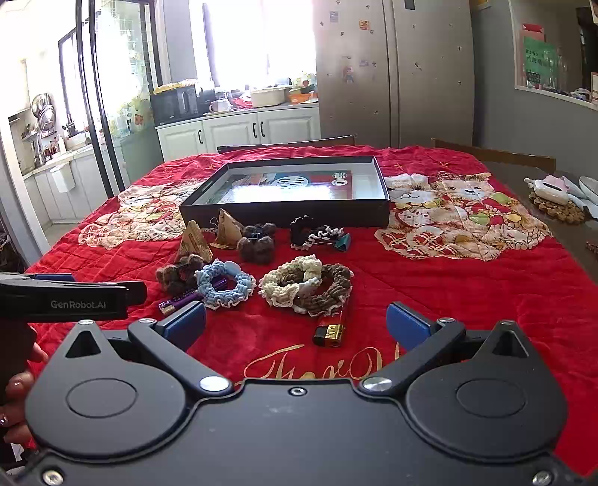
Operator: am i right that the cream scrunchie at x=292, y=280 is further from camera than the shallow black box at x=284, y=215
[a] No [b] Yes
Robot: a
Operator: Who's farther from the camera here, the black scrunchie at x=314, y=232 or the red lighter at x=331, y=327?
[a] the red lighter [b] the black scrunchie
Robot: b
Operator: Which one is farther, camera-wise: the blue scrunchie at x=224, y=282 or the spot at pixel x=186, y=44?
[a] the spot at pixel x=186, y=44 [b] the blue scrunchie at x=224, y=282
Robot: a
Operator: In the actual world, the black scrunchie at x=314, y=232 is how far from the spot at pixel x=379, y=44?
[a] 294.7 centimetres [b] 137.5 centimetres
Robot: b
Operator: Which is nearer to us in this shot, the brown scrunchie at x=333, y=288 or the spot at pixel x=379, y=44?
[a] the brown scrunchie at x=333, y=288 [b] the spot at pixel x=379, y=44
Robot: a
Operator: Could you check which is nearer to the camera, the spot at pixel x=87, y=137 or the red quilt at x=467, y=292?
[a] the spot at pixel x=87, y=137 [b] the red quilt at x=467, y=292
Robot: b
